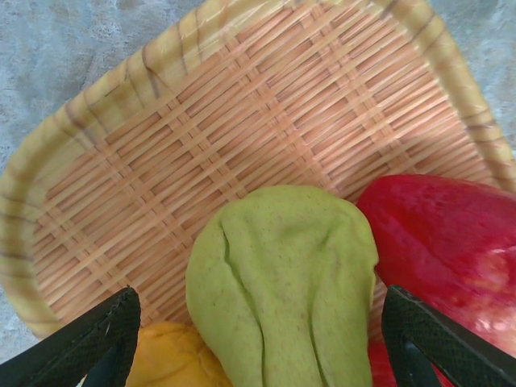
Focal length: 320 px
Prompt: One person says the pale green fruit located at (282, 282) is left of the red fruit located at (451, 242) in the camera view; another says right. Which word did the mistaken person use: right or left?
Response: right

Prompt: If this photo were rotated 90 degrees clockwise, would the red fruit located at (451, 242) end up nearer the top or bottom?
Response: bottom

